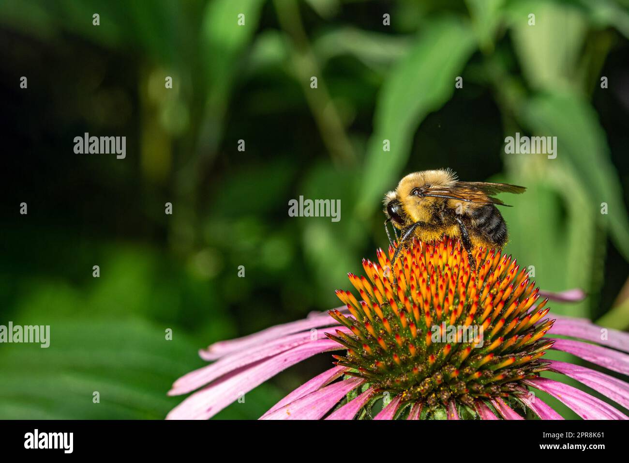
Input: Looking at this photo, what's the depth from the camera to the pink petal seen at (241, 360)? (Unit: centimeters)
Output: About 13.9cm.
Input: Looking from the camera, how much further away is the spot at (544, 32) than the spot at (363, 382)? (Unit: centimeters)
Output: About 6.2cm.
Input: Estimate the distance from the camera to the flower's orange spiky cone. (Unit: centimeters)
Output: About 13.6cm.
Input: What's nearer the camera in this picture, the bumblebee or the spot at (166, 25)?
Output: The bumblebee.
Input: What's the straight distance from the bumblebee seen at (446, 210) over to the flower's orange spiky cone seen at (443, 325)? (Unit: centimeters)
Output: About 2.0cm.
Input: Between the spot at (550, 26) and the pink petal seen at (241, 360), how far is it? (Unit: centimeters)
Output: About 9.9cm.
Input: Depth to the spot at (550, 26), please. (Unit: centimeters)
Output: About 19.5cm.
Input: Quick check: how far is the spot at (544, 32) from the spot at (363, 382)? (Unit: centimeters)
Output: About 9.4cm.
